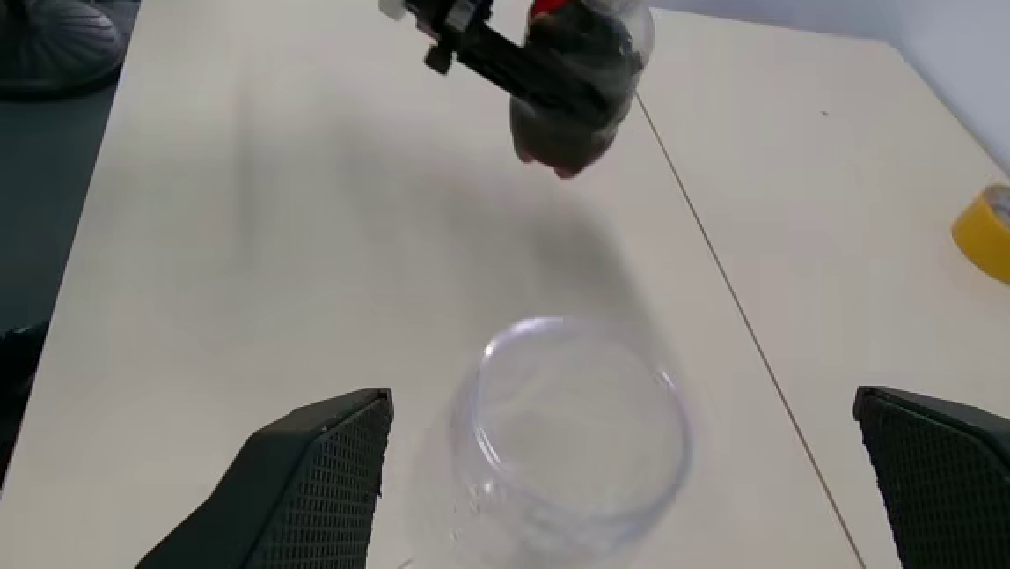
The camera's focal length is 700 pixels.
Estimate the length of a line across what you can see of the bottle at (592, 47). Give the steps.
True size ≈ 6.1 cm
Edges: (527, 33), (647, 59)
Size in the image = √((647 - 527)² + (59 - 33)²) = 123 px
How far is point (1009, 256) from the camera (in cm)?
55.8
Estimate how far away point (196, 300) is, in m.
0.35
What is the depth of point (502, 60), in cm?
33.5
